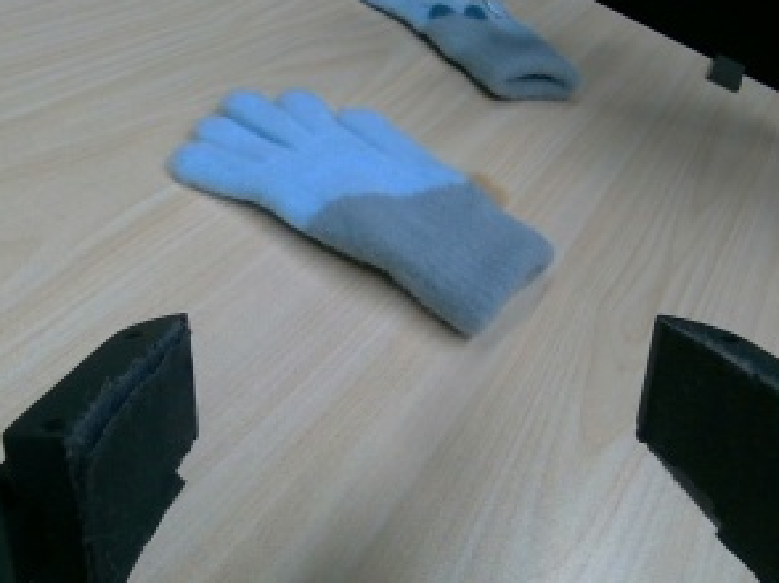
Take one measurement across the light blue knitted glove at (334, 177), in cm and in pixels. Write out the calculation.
Physical span ≈ 13.0 cm
Edges: (217, 114), (525, 280)
Span in the image = √((525 - 217)² + (280 - 114)²) = 350 px
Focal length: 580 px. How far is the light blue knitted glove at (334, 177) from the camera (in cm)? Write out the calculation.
Distance from the camera = focal length × physical span / span in the image = 580 × 13.0 / 350 = 21.5 cm
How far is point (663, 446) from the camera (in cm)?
9.1
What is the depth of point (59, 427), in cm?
6.3
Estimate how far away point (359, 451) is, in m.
0.153
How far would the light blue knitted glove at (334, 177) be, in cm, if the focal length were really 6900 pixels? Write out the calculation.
Distance from the camera = focal length × physical span / span in the image = 6900 × 13.0 / 350 = 256.3 cm
